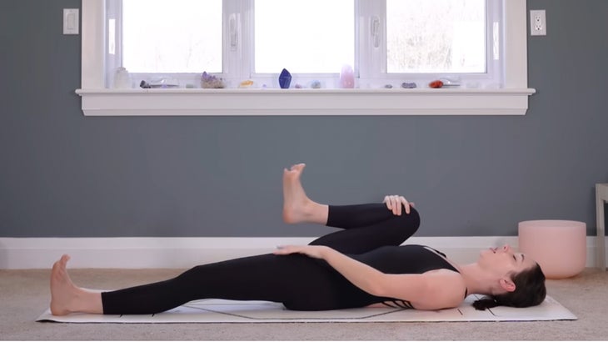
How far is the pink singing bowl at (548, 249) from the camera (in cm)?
317.4
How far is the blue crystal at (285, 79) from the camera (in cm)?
352.7
